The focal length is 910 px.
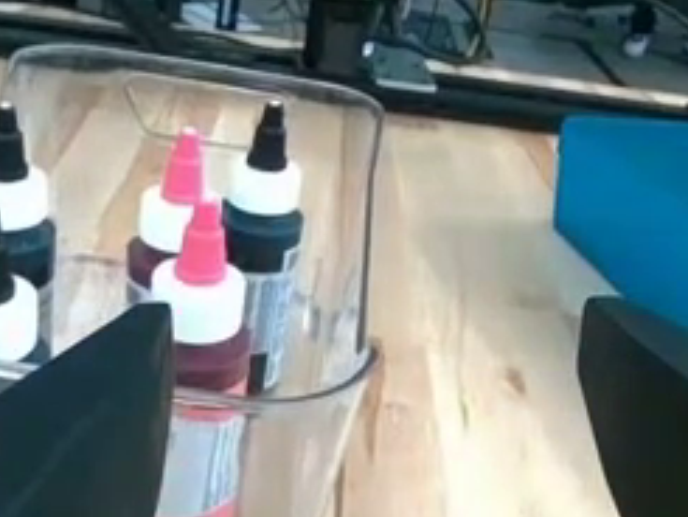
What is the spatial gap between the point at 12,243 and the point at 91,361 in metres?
0.170

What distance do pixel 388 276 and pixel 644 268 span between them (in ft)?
0.442

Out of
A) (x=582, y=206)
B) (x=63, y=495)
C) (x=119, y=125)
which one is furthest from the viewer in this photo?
(x=119, y=125)

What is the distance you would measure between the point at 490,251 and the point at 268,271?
236mm

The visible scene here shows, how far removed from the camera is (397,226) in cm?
55.6

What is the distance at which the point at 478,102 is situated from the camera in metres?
0.755

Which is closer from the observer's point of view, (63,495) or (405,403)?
(63,495)

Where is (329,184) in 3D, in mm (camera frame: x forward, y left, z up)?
(595, 9, 49)

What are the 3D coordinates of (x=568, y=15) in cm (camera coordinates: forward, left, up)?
(465.4, -115.9, 125.7)

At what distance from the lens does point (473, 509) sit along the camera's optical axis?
0.344m

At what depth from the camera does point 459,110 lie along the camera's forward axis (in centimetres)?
75.0

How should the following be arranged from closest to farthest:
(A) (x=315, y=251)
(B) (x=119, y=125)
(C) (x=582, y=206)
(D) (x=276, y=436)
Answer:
(D) (x=276, y=436)
(A) (x=315, y=251)
(C) (x=582, y=206)
(B) (x=119, y=125)

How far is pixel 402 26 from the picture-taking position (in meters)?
0.814

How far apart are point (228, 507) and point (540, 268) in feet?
1.048

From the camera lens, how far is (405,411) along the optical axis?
0.390 meters

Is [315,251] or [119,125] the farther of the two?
[119,125]

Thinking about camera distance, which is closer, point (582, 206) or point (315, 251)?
point (315, 251)

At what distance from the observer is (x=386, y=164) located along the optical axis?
64.4 cm

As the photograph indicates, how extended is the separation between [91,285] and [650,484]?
379mm

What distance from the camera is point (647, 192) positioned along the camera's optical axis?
48.0 centimetres

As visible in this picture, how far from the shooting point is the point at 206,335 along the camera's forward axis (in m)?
0.262

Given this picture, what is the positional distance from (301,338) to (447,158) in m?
0.283

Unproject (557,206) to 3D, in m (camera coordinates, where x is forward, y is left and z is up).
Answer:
(0.579, -0.135, 0.034)
